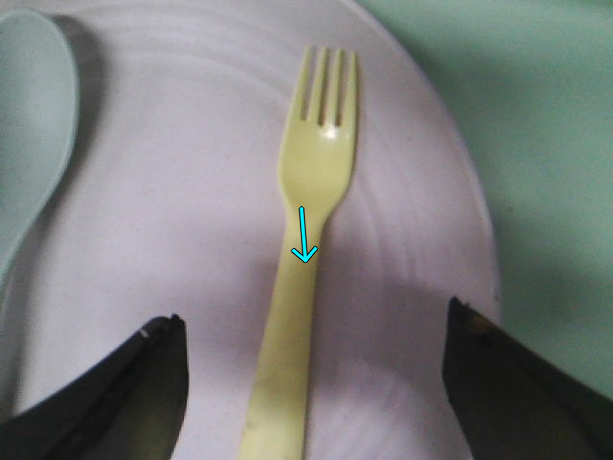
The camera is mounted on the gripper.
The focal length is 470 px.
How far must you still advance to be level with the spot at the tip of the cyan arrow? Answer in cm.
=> 4.8cm.
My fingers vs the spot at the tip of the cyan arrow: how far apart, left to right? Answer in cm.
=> 0.3cm to the left.
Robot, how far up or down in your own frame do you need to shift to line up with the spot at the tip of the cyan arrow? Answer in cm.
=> 0.1cm up.
